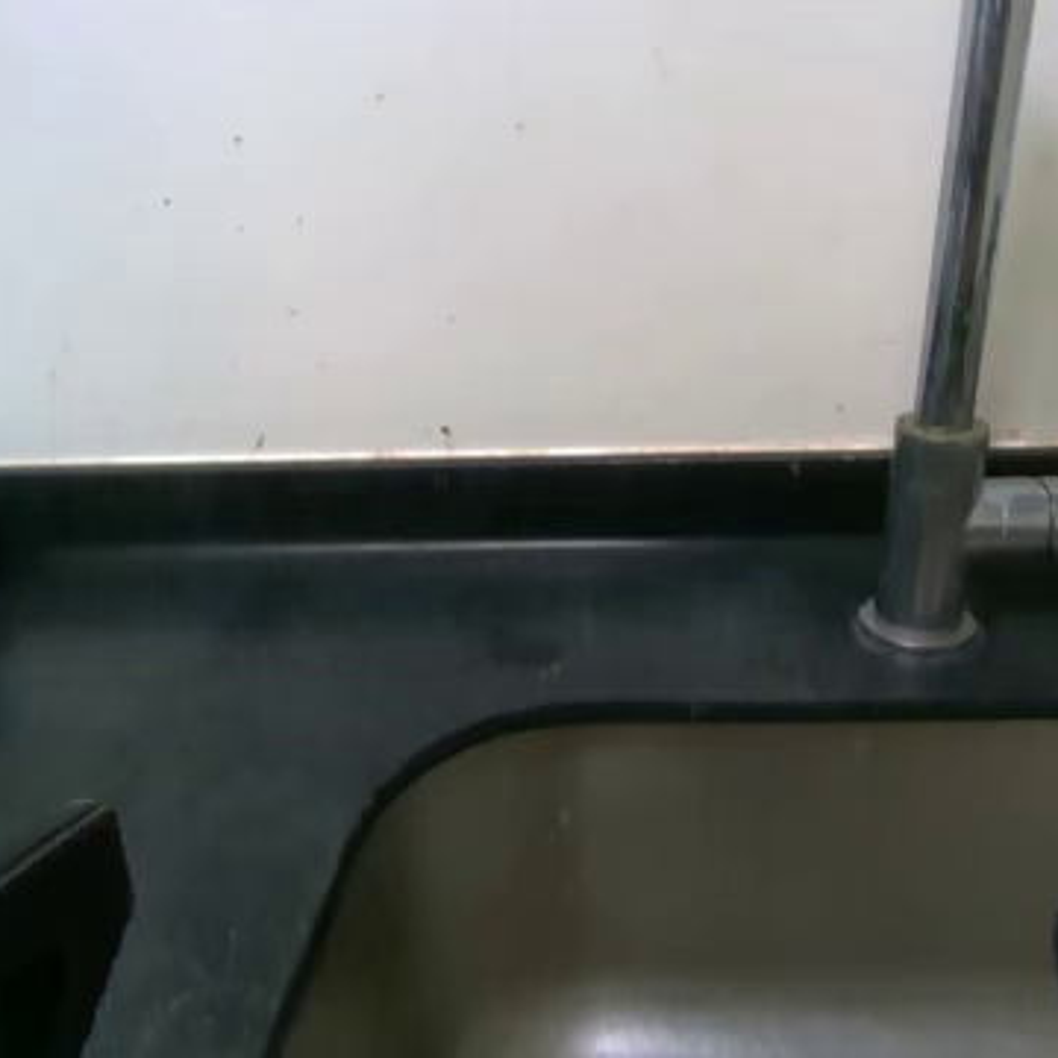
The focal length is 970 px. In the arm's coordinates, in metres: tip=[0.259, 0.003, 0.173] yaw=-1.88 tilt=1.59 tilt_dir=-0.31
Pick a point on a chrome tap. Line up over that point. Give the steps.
Chrome tap: at (947, 324)
Spot straight below the gripper: below the image
Error right in the image ≈ 0.127 m
Error up in the image ≈ 0.287 m
Image right, in the arm's axes = (cos(yaw), sin(yaw)) = (cos(-1.88), sin(-1.88)) = (-0.304, -0.953)
Image up, in the arm's axes = (-sin(yaw), cos(yaw)) = (0.953, -0.304)
Move = error right × image right + error up × image up = 0.127 × (-0.304, -0.953) + 0.287 × (0.953, -0.304) = (0.235, -0.208) m
Target = tip + move = (0.259, 0.003) + (0.235, -0.208) = (0.494, -0.205) m
Length of the move = √(0.235² + (-0.208)²) = 0.314 m
Lined up before moving (within 0.02 m)? 0.314 ≥ 0.02, so no
